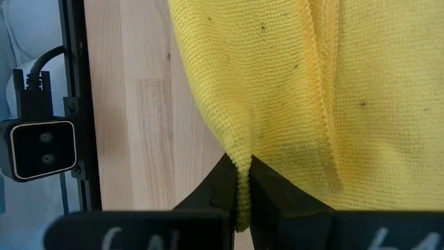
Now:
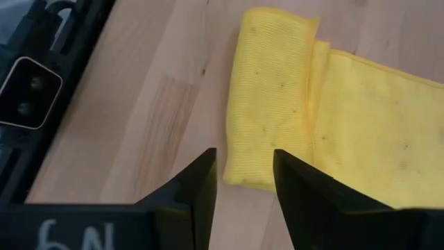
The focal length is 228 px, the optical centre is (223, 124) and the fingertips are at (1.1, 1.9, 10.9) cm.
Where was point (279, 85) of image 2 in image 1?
[258, 28]
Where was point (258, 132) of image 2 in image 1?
[244, 121]
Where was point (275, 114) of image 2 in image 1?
[264, 83]
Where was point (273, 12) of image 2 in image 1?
out of view
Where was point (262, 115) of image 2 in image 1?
[244, 89]
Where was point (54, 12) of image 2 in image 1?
[38, 71]
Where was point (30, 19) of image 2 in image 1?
[17, 90]
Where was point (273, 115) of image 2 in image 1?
[261, 85]
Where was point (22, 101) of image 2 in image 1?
[42, 155]
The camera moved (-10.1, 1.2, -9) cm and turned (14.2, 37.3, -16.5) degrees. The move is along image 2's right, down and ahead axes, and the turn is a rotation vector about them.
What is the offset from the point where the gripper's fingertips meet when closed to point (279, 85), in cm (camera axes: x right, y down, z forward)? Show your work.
Same point in image 1: (258, 28)
Lens distortion: small
Corrected for the turn = (258, 28) rotated by (-14.2, -37.3, 16.5) degrees = (123, 77)
Parallax in x = 123 - 279 = -156 px
Pixels from centre = 123 - 223 = -100 px
Depth = (focal length * move right - pixels from centre * move ahead) / parallax = (228 * (-10.1) - (-100) * (-9)) / (-156) = (-2302.8 - 900) / (-156) = -3202.8 / (-156) = 20.5 cm
Right of the camera = (x - centre x) * depth / focal length = (279 - 223) * 20.5 / 228 = 5.0 cm
Down from the camera = (y - centre y) * depth / focal length = (85 - 124) * 20.5 / 228 = -3.5 cm
From the fingertips = (right, down, depth) - fingertips = (5.0, -3.5, 20.5) - (1.1, 1.9, 10.9) = (3.9, -5.4, 9.6) cm
If I closed now, would that point be between the fingertips? no
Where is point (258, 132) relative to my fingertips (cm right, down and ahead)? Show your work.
Same point in image 1: (244, 121)
Lens distortion: small
Corrected for the turn = (244, 121) rotated by (-14.2, -37.3, 16.5) degrees = (70, 167)
Parallax in x = 70 - 258 = -188 px
Pixels from centre = 70 - 223 = -153 px
Depth = (focal length * move right - pixels from centre * move ahead) / parallax = (228 * (-10.1) - (-153) * (-9)) / (-188) = (-2302.8 - 1377) / (-188) = -3679.8 / (-188) = 19.6 cm
Right of the camera = (x - centre x) * depth / focal length = (258 - 223) * 19.6 / 228 = 3.0 cm
Down from the camera = (y - centre y) * depth / focal length = (132 - 124) * 19.6 / 228 = 0.7 cm
From the fingertips = (right, down, depth) - fingertips = (3.0, 0.7, 19.6) - (1.1, 1.9, 10.9) = (1.9, -1.2, 8.7) cm
If I closed now, would that point be between the fingertips? no
